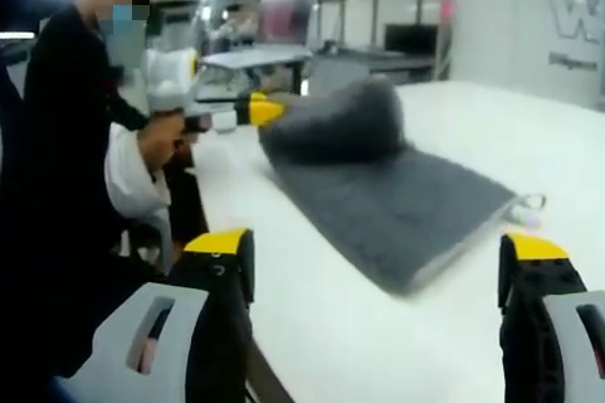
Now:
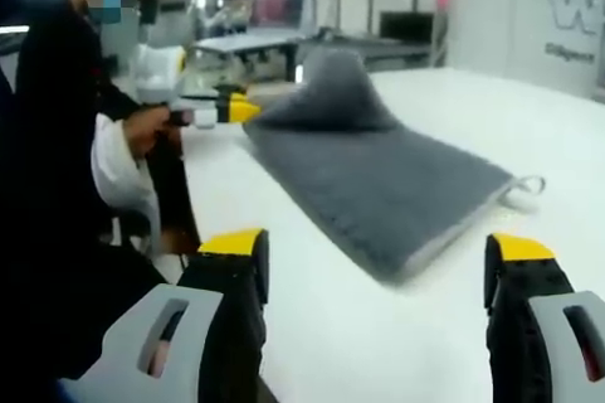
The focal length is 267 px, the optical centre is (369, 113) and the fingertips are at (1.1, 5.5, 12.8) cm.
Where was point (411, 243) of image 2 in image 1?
[419, 258]
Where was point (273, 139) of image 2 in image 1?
[286, 157]
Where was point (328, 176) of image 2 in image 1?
[339, 194]
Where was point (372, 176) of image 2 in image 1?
[381, 195]
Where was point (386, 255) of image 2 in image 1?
[396, 269]
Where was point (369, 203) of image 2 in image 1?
[378, 220]
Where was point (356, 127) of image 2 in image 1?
[365, 146]
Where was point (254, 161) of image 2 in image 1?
[268, 178]
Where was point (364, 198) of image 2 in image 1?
[373, 215]
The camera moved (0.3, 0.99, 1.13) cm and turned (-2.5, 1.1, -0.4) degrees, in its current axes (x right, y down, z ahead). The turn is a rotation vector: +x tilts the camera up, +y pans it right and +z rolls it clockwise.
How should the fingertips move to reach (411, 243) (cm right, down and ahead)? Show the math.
In image 1: (419, 258)
Lens distortion: too large to triangulate
Depth ≈ 16.5 cm
Right of the camera ≈ 2.8 cm
Down from the camera ≈ 8.8 cm
From the fingertips = (right, down, depth) − fingertips = (2.8, 8.8, 16.5) − (1.1, 5.5, 12.8) = (1.7, 3.3, 3.7) cm
Would closing now pinch that exact spot? no
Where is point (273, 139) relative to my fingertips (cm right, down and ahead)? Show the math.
In image 1: (286, 157)
Lens distortion: small
Without the rotation = (286, 157) rotated by (2.5, -1.1, 0.4) degrees = (281, 145)
Disparity in x = 281 − 273 = 8 px, too small to triangulate
Depth ≈ 33.0 cm
Right of the camera ≈ -12.5 cm
Down from the camera ≈ 3.3 cm
From the fingertips = (right, down, depth) − fingertips = (-12.5, 3.3, 33.0) − (1.1, 5.5, 12.8) = (-13.6, -2.2, 20.2) cm
Would closing now pinch that exact spot? no
